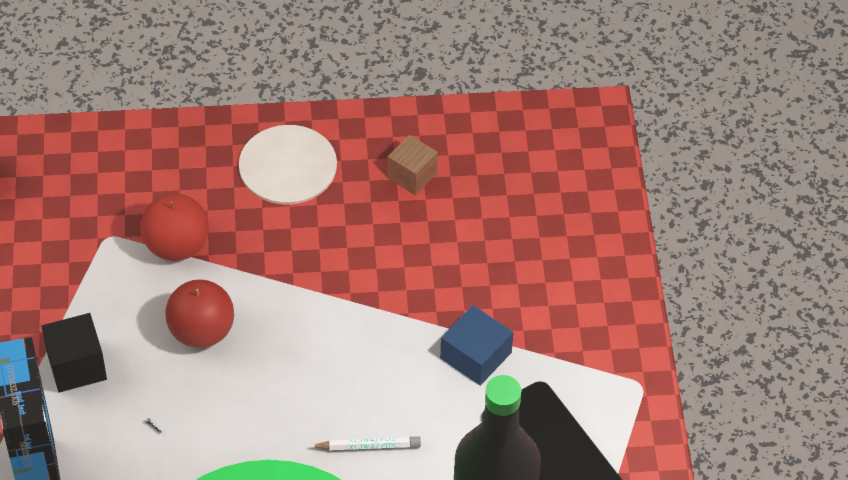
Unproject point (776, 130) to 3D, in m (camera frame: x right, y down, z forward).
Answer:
(0.561, -0.174, 3.715)

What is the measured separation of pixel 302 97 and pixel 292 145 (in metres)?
1.256

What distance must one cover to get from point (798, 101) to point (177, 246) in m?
1.645

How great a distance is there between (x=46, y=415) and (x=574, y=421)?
0.514 meters

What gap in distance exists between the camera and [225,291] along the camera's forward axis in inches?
91.56

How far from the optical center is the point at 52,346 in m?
2.281

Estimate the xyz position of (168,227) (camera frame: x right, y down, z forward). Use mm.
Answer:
(-258, -13, 2356)

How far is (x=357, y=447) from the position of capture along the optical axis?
7.441 ft

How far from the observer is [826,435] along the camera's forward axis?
3.383 meters

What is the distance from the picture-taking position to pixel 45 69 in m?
3.765

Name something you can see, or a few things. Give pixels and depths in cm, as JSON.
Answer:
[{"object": "pencil", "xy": [370, 443], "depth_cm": 226.7}, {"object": "coaster", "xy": [287, 164], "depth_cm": 247.5}]

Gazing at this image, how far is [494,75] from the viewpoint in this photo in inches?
148.52

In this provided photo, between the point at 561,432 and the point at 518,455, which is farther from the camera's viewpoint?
the point at 561,432

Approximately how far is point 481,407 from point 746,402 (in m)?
1.186

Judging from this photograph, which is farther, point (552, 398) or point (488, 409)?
point (552, 398)

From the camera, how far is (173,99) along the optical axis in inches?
146.94

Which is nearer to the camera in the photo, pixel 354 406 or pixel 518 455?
pixel 518 455

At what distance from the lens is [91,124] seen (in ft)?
8.228
